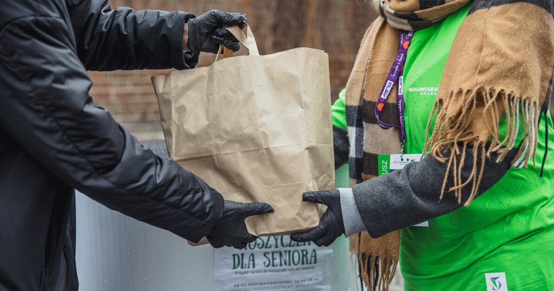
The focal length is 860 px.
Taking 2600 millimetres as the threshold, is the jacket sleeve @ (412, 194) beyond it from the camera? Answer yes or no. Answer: No
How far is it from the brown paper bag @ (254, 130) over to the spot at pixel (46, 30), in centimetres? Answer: Roughly 42.5 centimetres
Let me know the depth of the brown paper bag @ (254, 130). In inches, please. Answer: Roughly 62.8 inches
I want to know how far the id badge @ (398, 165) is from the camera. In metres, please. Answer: Roughly 1.751 metres
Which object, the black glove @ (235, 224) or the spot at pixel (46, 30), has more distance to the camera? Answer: The black glove @ (235, 224)
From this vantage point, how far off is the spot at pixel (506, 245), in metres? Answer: Roughly 1.643 metres
